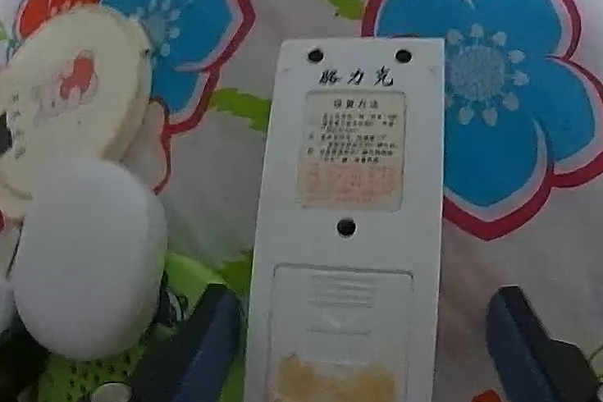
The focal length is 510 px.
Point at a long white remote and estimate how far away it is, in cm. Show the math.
Location: (347, 263)
Edges: (253, 271), (438, 283)
Apparent span = sqrt((438 - 253)**2 + (283 - 271)**2) = 185 px
Real span ~ 4.2 cm
Distance = focal length * real span / apparent span = 510 * 4.2 / 185 = 11.6 cm
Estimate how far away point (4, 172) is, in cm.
14.8
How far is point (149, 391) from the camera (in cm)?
7.7
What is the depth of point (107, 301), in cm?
11.1
